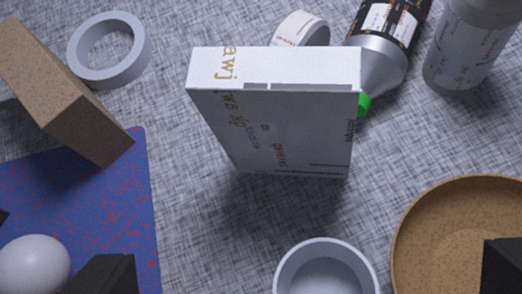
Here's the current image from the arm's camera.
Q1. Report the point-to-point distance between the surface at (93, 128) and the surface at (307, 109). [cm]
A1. 23.0 cm

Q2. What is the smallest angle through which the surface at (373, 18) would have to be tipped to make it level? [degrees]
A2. 19°

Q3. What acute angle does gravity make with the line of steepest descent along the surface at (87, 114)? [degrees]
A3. 0°

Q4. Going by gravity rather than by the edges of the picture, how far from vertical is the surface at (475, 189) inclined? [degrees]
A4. 38°

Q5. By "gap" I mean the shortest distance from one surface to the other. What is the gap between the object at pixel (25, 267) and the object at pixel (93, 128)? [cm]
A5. 8.4 cm

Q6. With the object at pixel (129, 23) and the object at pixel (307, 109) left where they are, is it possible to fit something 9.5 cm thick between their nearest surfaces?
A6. Yep

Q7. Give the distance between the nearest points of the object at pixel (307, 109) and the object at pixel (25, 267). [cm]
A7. 18.2 cm

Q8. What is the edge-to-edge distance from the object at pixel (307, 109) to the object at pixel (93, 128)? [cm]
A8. 12.3 cm

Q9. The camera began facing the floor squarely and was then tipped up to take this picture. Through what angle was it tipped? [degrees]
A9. 24°

